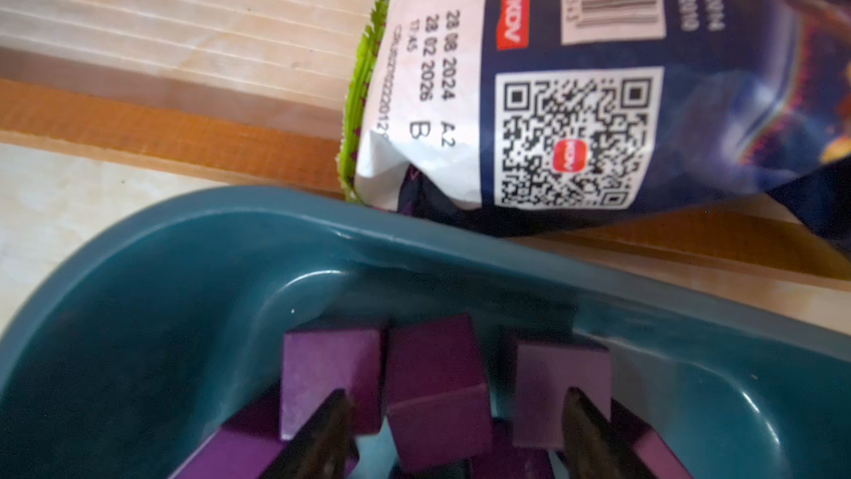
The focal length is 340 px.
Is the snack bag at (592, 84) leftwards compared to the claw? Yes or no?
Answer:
No
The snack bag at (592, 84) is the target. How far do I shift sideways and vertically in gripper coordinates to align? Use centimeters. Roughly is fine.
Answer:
Right 3 cm; up 8 cm
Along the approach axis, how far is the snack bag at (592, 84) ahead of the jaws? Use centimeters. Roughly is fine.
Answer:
Roughly 1 cm
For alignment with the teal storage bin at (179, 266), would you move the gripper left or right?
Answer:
Left
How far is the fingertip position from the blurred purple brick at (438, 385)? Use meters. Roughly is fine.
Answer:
Roughly 0.01 m
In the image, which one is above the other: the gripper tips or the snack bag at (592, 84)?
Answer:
The snack bag at (592, 84)
